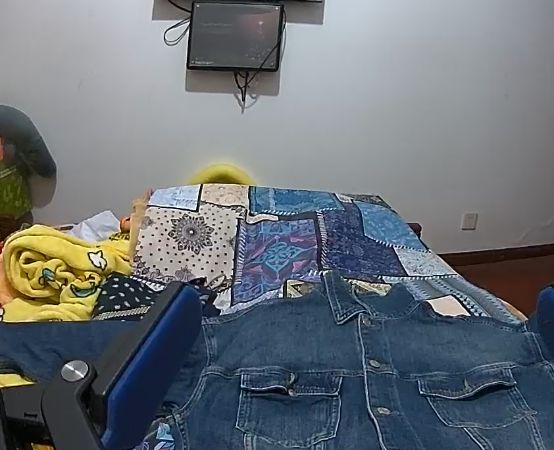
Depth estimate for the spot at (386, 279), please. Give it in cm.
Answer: The depth is 85.7 centimeters.
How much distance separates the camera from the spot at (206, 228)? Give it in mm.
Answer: I'd estimate 932 millimeters.
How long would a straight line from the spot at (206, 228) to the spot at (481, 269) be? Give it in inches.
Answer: Straight line: 63.5 inches.
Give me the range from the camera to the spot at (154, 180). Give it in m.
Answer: 1.789 meters from the camera.
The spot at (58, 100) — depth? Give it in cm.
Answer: Depth: 162.5 centimeters.
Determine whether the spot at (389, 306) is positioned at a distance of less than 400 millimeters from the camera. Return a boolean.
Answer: False
